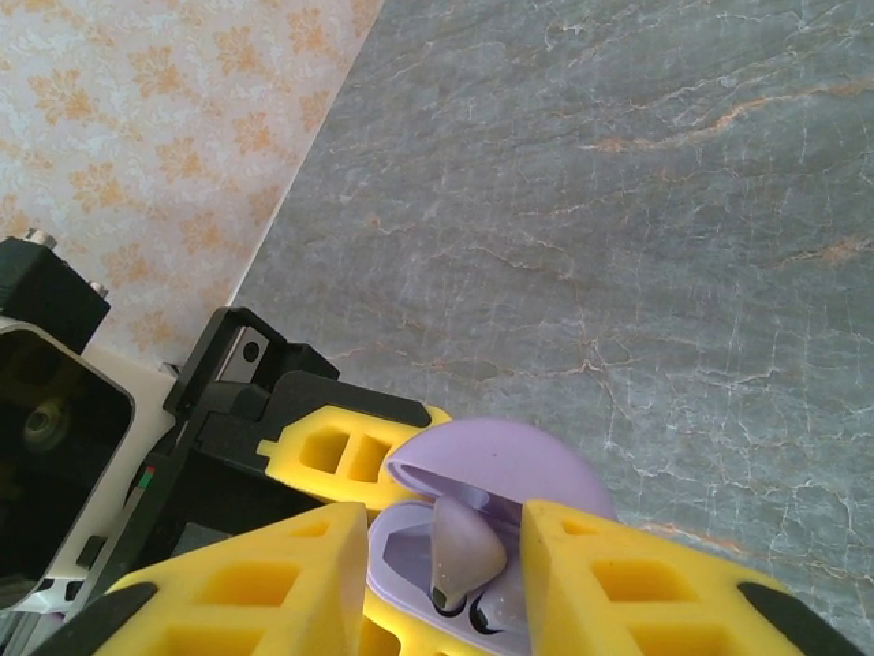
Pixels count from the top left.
### Determine the left-right offset of the lid from the fingertips. [mm] Roughly is fine.
11 millimeters to the right.

### How far forward, along the gripper's axis, is the lid from the tips of the jaws? [mm] Roughly is fine.
6 millimeters.

### How far must the arm move sideways so the gripper is aligned with the earbud? [mm] Roughly is fine.
4 millimeters to the right.

